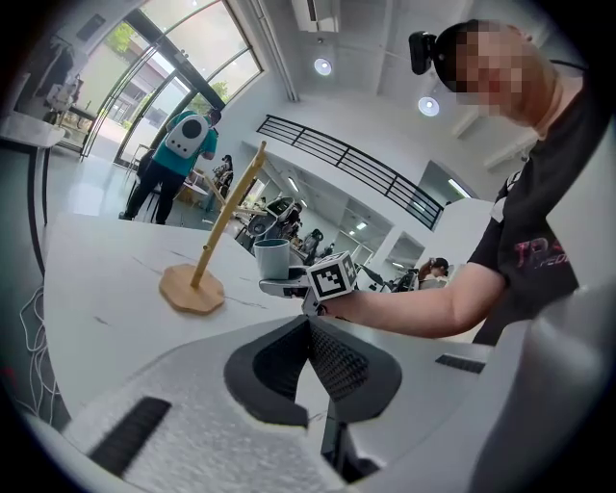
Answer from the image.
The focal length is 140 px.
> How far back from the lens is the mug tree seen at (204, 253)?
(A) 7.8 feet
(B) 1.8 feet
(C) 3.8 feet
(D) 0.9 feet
(D)
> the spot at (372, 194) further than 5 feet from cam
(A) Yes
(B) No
(A)
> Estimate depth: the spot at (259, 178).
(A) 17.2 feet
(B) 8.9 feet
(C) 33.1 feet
(A)
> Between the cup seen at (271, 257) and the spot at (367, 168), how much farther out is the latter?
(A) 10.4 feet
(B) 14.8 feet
(A)
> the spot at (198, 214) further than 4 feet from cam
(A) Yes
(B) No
(A)
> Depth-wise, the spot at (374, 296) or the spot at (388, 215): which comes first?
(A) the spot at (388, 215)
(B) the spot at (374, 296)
(B)
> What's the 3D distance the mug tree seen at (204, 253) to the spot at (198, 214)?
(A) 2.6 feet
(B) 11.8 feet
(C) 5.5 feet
(B)
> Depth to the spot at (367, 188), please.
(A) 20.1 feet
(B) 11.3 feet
(B)
